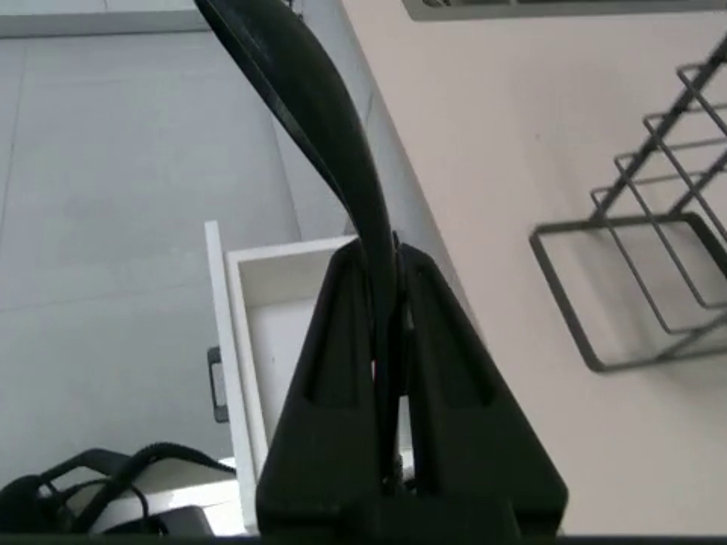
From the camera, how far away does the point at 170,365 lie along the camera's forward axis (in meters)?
1.08

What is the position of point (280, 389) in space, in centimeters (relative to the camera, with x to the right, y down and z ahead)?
(-12.1, 17.0, 71.0)

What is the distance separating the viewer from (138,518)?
718mm

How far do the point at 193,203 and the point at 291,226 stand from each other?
0.27m

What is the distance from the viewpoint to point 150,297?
1.15 m

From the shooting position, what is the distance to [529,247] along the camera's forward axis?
37.9cm

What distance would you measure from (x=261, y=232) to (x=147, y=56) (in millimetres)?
792

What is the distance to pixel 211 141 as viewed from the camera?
1.38m

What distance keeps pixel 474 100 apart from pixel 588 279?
0.20 metres

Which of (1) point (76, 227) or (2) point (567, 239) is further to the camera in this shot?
(1) point (76, 227)

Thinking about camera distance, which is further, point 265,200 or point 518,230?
point 265,200

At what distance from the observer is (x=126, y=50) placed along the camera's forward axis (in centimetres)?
155.3

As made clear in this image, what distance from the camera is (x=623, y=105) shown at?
0.49 m

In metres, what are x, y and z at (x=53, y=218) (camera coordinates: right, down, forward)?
(-0.802, -0.139, 1.237)

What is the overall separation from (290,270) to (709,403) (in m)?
0.52

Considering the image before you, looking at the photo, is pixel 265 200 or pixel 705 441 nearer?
pixel 705 441

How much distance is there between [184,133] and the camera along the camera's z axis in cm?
139.4

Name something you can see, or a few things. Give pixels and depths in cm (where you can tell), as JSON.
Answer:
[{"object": "rack", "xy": [685, 258]}, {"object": "drawer", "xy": [283, 326], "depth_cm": 75.8}, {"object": "black spoon", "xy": [305, 91]}]
